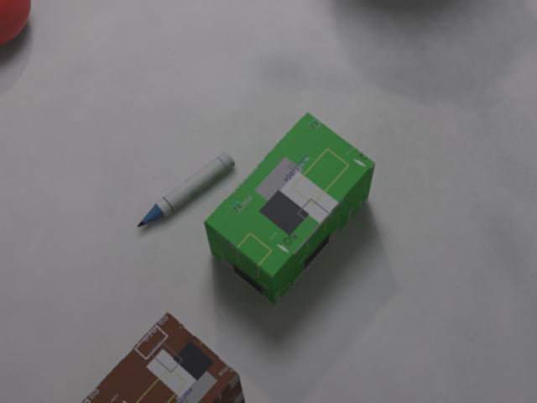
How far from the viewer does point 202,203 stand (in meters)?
0.836

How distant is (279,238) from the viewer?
29.16 inches

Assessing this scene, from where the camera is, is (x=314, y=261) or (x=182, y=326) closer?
(x=182, y=326)

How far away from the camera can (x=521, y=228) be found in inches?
32.37

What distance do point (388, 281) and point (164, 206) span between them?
0.644 feet

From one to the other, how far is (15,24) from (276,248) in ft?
1.048

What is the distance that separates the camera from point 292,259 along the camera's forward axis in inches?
29.31

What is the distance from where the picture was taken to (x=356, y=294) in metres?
0.804

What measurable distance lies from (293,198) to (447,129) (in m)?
0.183

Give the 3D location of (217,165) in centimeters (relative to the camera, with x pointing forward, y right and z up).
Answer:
(83.2, -4.3, 3.0)

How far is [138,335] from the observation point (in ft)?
2.607

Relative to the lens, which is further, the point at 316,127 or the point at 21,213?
the point at 21,213

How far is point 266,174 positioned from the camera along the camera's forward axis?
2.495 feet

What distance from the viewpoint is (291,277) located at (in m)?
0.785

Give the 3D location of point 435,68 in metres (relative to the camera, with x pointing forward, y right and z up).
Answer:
(0.879, 0.150, 0.119)

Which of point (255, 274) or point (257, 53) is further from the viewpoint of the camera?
point (257, 53)

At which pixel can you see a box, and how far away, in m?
[289, 207], 0.750 m

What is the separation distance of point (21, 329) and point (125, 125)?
0.649ft
